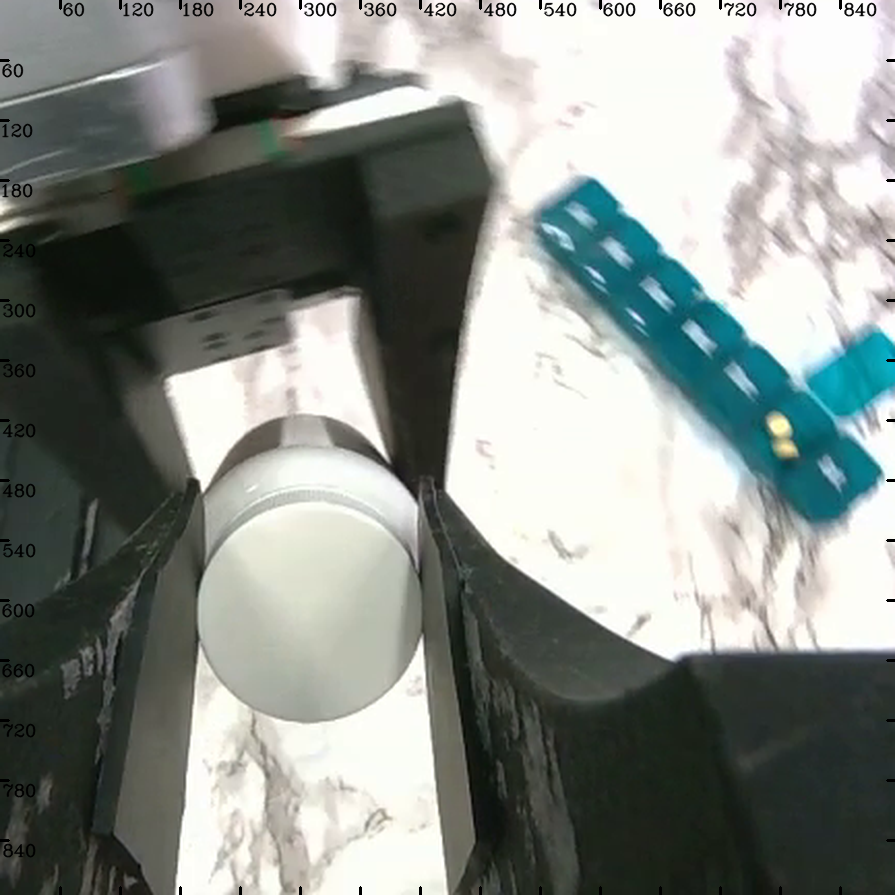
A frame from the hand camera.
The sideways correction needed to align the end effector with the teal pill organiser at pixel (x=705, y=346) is eighteen centimetres to the right.
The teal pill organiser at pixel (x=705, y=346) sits thirty-nine centimetres from the camera.
